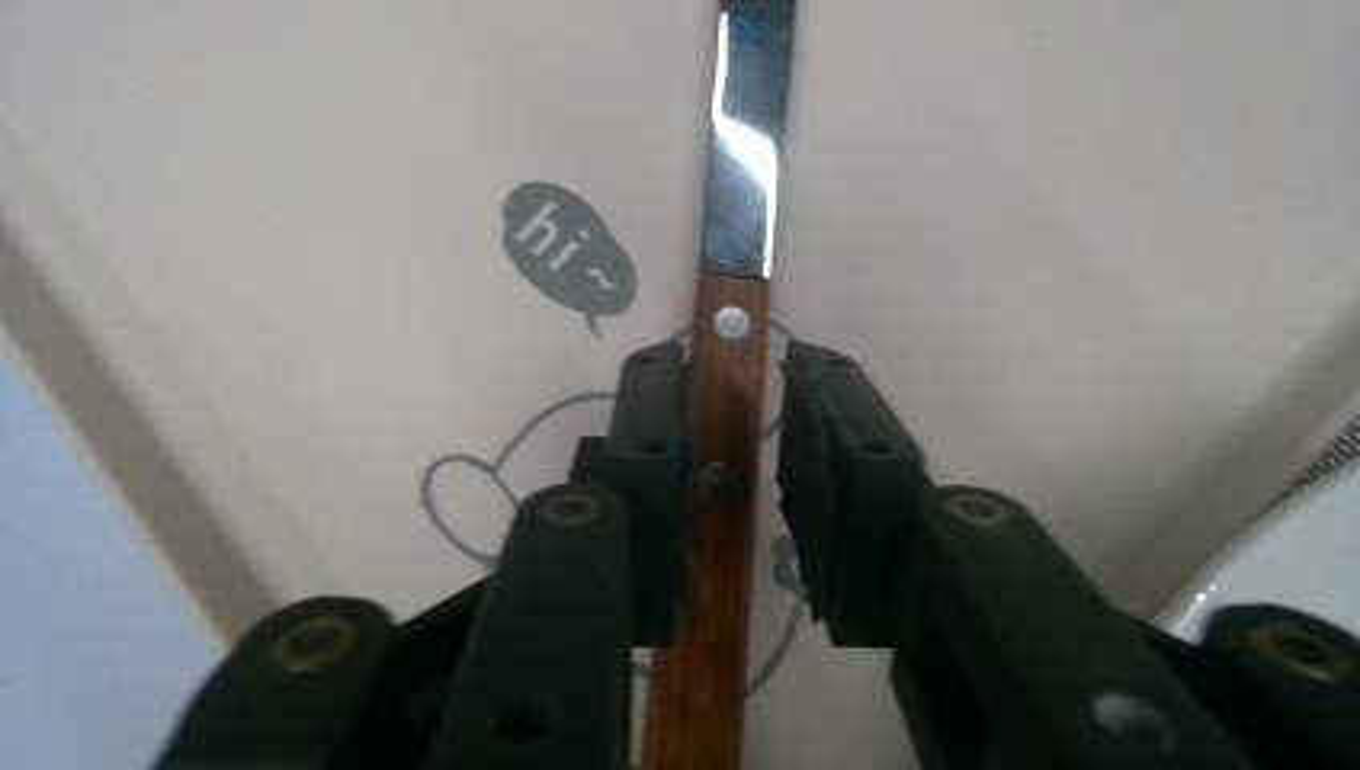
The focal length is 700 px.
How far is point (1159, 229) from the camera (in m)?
0.133
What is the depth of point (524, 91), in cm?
13.9
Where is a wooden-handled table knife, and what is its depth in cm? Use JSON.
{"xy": [697, 701], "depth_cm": 9.6}
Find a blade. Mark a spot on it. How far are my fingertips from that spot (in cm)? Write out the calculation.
Where the fingertips would meet: at (734, 425), depth: about 11.2 cm
Blade: at (742, 139), depth: about 12.4 cm
Ahead = object depth - fingertip depth = 12.4 - 11.2 = 1.2 cm
Right of the fingertips: about 0.2 cm
Down from the fingertips: about -5.0 cm
Total distance = sqrt(ahead^2 + right^2 + down^2) = sqrt(1.2^2 + 0.2^2 + (-5.0)^2) = 5.1 cm
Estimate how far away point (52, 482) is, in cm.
12.6
